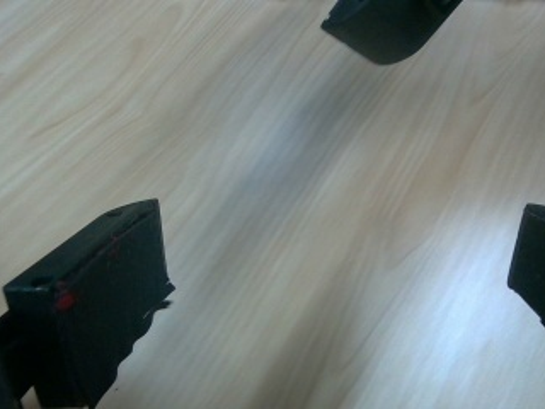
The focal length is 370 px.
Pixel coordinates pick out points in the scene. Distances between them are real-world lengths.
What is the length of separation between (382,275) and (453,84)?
14.2 cm

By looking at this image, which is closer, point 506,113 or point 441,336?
point 441,336

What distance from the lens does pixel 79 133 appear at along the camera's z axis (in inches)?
9.48

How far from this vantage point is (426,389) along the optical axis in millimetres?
168

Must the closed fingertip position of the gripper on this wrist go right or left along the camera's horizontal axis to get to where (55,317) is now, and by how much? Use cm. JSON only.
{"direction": "left", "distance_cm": 5.2}

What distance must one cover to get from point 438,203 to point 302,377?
0.12 m

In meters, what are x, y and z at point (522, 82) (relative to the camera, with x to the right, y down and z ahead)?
(0.169, -0.083, 0.236)

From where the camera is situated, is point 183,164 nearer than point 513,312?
No

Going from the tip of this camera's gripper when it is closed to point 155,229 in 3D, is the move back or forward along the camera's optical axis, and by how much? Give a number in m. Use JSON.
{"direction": "back", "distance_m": 0.028}

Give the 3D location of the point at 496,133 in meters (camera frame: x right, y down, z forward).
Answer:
(0.142, -0.045, 0.222)

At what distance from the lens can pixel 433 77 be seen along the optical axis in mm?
242

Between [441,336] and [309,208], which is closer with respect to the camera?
[441,336]

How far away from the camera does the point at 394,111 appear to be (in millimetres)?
233

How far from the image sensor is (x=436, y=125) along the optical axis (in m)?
0.23

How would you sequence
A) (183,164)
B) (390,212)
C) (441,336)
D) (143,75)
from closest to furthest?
(441,336) < (390,212) < (183,164) < (143,75)

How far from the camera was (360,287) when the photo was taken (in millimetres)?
190

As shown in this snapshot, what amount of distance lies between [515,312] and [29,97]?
31.9 centimetres

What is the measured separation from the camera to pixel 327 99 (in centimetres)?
24.0

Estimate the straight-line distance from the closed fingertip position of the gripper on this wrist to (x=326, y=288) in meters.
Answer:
0.09

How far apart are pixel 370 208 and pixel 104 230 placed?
0.524ft

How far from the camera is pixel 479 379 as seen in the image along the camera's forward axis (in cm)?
16.8

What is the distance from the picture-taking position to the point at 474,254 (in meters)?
0.19

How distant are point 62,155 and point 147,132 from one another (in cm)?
5.2

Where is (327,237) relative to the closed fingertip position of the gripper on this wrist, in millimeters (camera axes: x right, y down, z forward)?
(12, 11, 89)

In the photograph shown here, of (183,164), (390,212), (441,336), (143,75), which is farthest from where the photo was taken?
(143,75)

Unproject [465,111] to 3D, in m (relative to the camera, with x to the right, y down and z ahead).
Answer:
(0.125, -0.060, 0.229)

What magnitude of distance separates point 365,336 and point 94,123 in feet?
0.68
